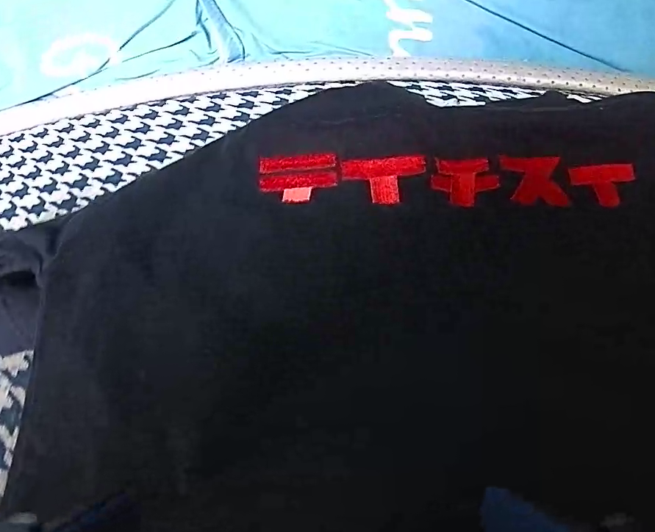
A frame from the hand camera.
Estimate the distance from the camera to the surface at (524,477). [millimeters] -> Around 168 millimeters.
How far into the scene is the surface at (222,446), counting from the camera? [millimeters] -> It's roughly 181 millimeters from the lens.
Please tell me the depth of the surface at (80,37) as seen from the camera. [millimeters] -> I'd say 426 millimeters.
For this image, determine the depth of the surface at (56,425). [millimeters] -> About 188 millimeters from the camera.
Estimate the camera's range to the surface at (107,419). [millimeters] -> That's 190 millimeters.
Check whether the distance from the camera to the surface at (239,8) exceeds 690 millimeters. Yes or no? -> no
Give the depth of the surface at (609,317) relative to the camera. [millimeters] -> Its depth is about 221 millimeters.
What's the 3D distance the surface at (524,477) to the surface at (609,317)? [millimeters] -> Just about 94 millimeters.
